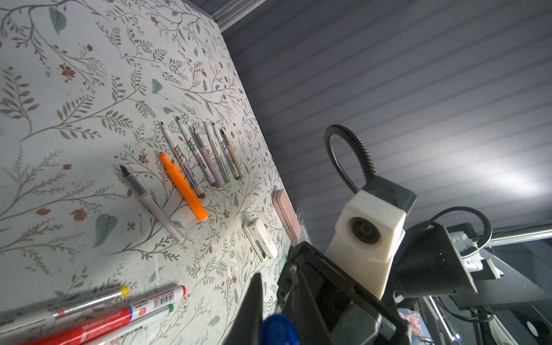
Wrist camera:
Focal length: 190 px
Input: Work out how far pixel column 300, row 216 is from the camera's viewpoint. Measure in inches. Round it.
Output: 34 inches
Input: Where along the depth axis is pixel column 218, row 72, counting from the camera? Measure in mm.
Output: 539 millimetres
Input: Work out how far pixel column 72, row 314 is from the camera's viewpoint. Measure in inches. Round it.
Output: 7 inches
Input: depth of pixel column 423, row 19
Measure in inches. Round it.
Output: 22 inches
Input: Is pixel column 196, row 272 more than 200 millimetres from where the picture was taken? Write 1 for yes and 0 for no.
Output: 1
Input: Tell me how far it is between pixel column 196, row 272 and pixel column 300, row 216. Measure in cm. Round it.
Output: 61 centimetres
